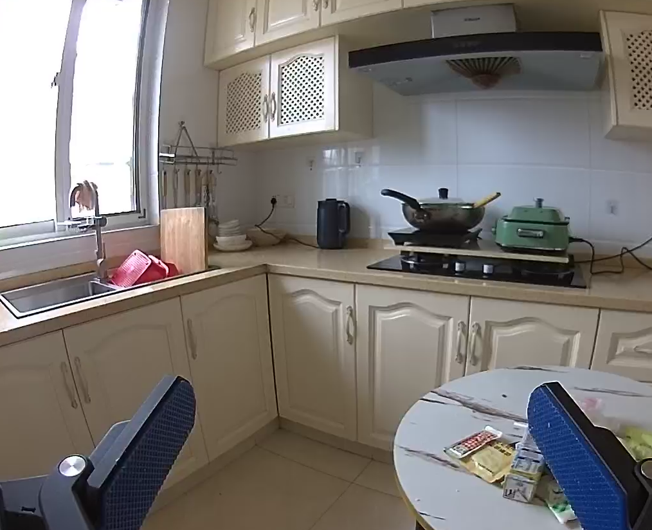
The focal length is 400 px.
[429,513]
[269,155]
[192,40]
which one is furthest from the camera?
[269,155]

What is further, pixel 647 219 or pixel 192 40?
pixel 192 40

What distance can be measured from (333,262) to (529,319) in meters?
0.779

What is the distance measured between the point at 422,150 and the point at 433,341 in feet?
3.060

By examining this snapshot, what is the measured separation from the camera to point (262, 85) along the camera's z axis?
1.893 metres

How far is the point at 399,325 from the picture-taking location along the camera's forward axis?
4.433 ft

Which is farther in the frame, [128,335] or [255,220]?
[255,220]

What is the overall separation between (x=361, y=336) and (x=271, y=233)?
37.89 inches

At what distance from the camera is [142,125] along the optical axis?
1.813 metres

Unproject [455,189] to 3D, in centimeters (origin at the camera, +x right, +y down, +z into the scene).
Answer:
(57.1, -33.7, 174.1)

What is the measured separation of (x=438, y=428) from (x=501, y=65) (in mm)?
1257

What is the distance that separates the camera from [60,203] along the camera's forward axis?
1499 millimetres

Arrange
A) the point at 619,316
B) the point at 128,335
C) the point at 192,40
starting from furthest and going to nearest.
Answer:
the point at 192,40
the point at 128,335
the point at 619,316

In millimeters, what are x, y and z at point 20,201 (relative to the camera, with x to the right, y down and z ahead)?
(-1291, -265, 1354)

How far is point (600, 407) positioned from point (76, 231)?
1794 mm

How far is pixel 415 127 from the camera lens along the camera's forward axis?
5.922 feet

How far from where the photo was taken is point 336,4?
58.20 inches

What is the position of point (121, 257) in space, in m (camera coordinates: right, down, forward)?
(-0.862, -0.032, 1.581)

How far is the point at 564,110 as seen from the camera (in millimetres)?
1417

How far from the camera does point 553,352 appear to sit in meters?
1.072

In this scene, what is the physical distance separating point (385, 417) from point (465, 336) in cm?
46.8

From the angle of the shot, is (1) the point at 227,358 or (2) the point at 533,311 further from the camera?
(1) the point at 227,358

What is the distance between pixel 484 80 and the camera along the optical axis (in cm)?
144.0
